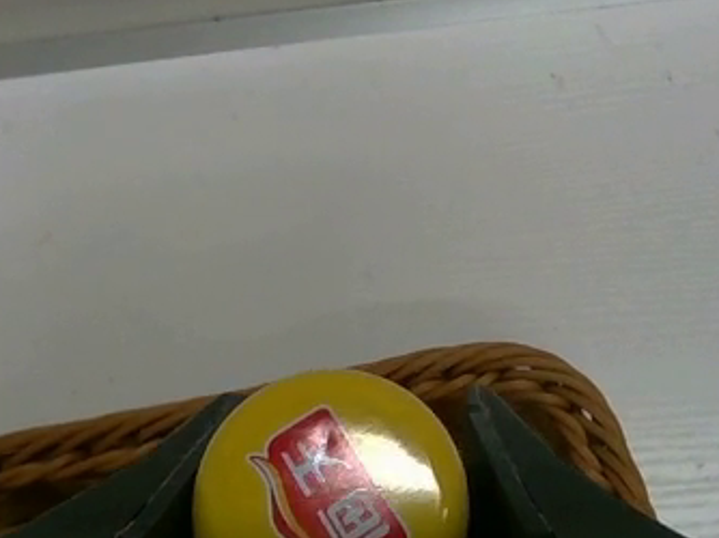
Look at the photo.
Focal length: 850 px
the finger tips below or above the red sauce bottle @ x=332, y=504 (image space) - Above.
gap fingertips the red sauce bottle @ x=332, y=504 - 47mm.
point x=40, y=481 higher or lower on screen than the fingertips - Lower.
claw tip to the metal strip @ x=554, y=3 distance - 268mm.
